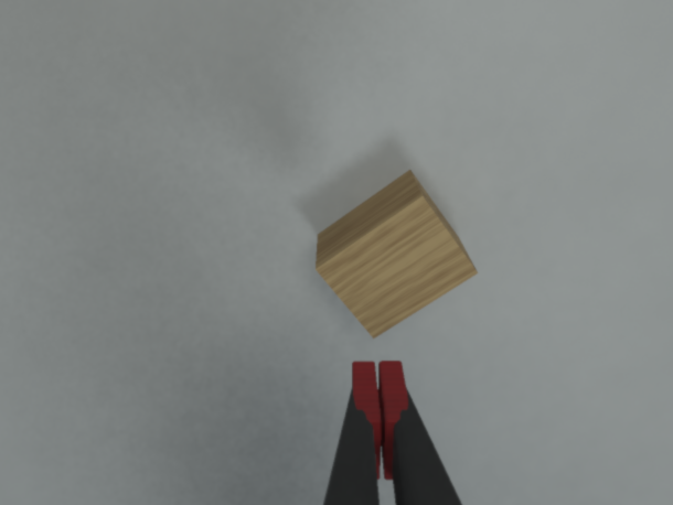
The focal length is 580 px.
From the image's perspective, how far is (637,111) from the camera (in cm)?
24.9

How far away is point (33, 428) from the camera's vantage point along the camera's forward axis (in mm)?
313

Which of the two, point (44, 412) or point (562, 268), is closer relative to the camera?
point (562, 268)

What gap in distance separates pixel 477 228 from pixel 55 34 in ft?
0.646

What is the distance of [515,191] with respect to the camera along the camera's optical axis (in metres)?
0.262

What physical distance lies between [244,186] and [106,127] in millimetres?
63

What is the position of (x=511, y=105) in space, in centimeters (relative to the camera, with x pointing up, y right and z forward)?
(6.2, 7.4, 24.7)

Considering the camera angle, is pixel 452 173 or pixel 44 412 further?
pixel 44 412

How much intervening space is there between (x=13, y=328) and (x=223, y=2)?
0.188 m

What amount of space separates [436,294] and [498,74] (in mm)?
95

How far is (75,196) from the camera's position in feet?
0.859

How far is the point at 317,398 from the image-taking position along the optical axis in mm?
307

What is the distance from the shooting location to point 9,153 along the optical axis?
9.99 inches

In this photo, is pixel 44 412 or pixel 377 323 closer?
pixel 377 323

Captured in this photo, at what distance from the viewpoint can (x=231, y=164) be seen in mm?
257

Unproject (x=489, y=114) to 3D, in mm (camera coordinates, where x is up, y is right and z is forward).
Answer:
(59, 65, 249)

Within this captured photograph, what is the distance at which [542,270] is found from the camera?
27.8 centimetres

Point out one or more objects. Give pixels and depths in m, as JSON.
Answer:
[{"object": "block", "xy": [392, 256], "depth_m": 0.233}]
